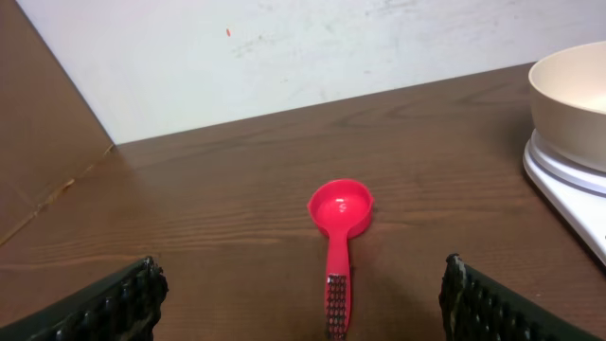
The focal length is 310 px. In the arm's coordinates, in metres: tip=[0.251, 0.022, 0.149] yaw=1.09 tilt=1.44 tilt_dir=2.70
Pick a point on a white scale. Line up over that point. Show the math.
White scale: pixel (571, 184)
Going straight down, the gripper lands: below the picture
Gap right in the picture ≈ 0.206 m
Gap up in the picture ≈ 0.155 m
Picture right, in the arm's axes = (cos(yaw), sin(yaw)) = (cos(1.09), sin(1.09)) = (0.462, 0.887)
Picture up, in the arm's axes = (-sin(yaw), cos(yaw)) = (-0.887, 0.462)
Move = gap right * picture right + gap up * picture up = 0.206 * (0.462, 0.887) + 0.155 * (-0.887, 0.462) = (-0.042, 0.254) m
Target = tip + move = (0.251, 0.022) + (-0.042, 0.254) = (0.209, 0.276) m
Length of the move = sqrt((-0.042)^2 + 0.254^2) = 0.257 m
Lined up to begin with (within 0.02 m)? 0.257 >= 0.02, so no
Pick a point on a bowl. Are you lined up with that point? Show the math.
Bowl: pixel (566, 76)
Going straight down, the gripper lands: below the picture
Gap right in the picture ≈ 0.252 m
Gap up in the picture ≈ 0.249 m
Picture right, in the arm's axes = (cos(yaw), sin(yaw)) = (cos(1.09), sin(1.09)) = (0.462, 0.887)
Picture up, in the arm's axes = (-sin(yaw), cos(yaw)) = (-0.887, 0.462)
Move = gap right * picture right + gap up * picture up = 0.252 * (0.462, 0.887) + 0.249 * (-0.887, 0.462) = (-0.104, 0.339) m
Target = tip + move = (0.251, 0.022) + (-0.104, 0.339) = (0.147, 0.361) m
Length of the move = sqrt((-0.104)^2 + 0.339^2) = 0.355 m
Lined up (within 0.02 m)? 0.355 >= 0.02, so no
